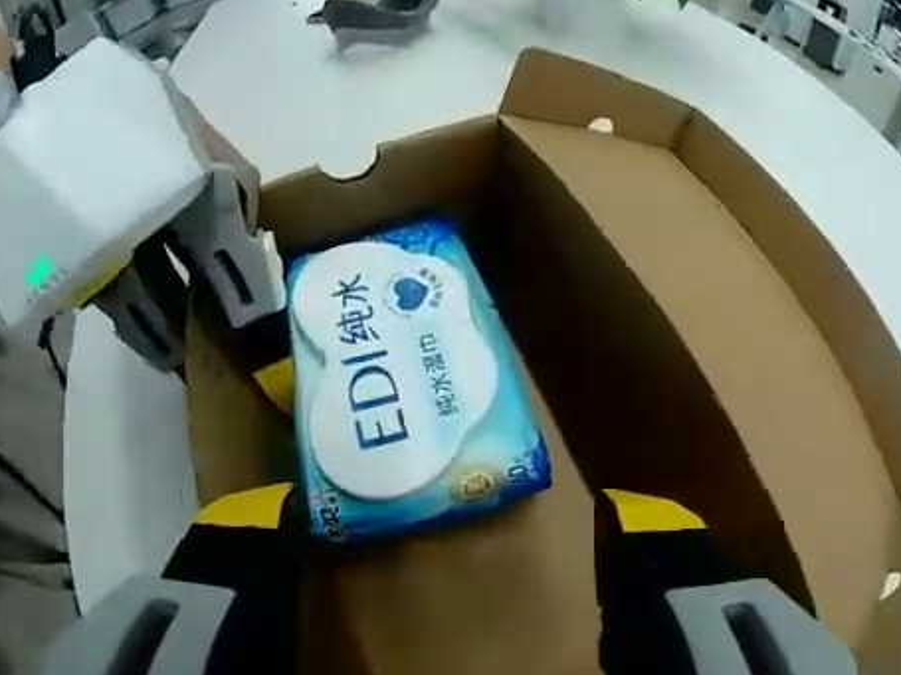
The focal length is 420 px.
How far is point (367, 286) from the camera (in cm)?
17.2
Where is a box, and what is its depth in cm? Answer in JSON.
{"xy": [713, 363], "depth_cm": 11.2}
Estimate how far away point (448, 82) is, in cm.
39.0
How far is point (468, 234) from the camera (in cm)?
23.4
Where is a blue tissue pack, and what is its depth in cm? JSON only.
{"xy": [414, 426], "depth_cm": 13.9}
